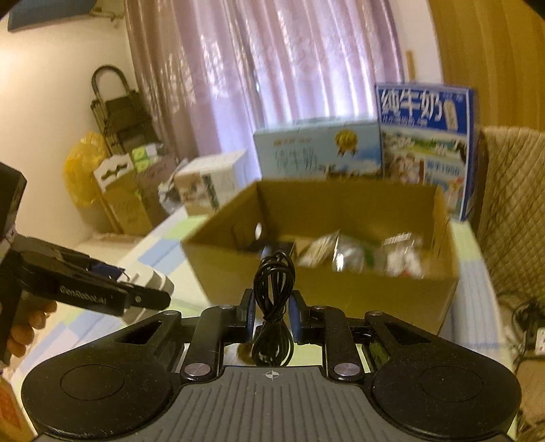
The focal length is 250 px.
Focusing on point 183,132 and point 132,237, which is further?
point 183,132

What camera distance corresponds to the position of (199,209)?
2.246ft

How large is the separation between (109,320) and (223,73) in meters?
1.528

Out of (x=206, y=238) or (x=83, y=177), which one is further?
(x=83, y=177)

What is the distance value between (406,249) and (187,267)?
418 mm

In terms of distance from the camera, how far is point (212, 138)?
1656mm

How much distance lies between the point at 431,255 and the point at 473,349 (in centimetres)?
17.5

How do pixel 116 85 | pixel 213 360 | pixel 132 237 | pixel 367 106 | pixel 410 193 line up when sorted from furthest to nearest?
1. pixel 116 85
2. pixel 132 237
3. pixel 367 106
4. pixel 410 193
5. pixel 213 360

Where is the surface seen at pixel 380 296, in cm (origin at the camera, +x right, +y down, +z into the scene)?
(10.4, 5.9, 22.5)

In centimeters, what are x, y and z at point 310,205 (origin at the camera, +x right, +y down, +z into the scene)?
(6.9, -5.3, 45.4)

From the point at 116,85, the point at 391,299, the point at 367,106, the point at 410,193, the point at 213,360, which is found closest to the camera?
the point at 213,360

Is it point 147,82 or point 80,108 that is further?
point 147,82

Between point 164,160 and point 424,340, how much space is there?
1539 millimetres

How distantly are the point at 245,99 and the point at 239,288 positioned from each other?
143.0 centimetres

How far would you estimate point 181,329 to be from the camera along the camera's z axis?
0.284ft

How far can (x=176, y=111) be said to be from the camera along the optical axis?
1635 mm

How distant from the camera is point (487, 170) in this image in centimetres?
41.8

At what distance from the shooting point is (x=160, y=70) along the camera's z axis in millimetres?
1469

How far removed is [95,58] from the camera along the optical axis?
1.238m

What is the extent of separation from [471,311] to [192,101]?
6.068 feet

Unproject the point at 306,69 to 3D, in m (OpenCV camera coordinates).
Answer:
(0.188, -0.934, 1.204)

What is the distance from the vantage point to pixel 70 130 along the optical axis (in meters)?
1.239

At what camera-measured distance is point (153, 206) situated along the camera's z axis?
1228mm
